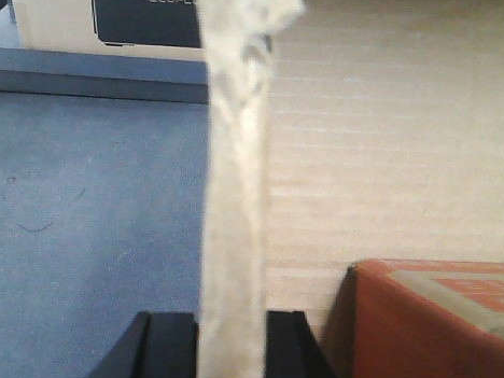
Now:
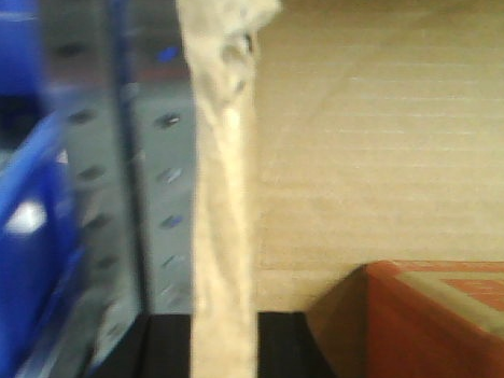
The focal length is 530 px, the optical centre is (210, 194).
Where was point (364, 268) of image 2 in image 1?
[354, 267]
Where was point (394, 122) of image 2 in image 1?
[387, 123]
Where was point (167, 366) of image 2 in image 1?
on the gripper
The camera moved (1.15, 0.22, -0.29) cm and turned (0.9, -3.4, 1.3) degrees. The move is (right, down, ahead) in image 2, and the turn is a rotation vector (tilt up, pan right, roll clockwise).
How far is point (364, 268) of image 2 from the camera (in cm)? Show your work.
In image 1: (354, 267)
Lens distortion: small
With the camera's turn undone = (354, 267) rotated by (-0.9, 3.4, -1.3) degrees = (390, 273)
Parallax in x = 390 - 364 = 26 px
Pixels from centre = 390 - 210 = 180 px
Depth = (focal length * move right - pixels from centre * move ahead) / parallax = (530 * 1.15 - 180 * (-0.29)) / 26 = (609.5 - (-52.2)) / 26 = 661.7 / 26 = 25.5 cm
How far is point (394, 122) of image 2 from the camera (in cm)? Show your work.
In image 1: (387, 123)
Lens distortion: small
With the camera's turn undone = (387, 123) rotated by (-0.9, 3.4, -1.3) degrees = (421, 126)
Parallax in x = 421 - 394 = 27 px
Pixels from centre = 421 - 210 = 211 px
Depth = (focal length * move right - pixels from centre * move ahead) / parallax = (530 * 1.15 - 211 * (-0.29)) / 27 = (609.5 - (-61.19)) / 27 = 670.69 / 27 = 24.8 cm
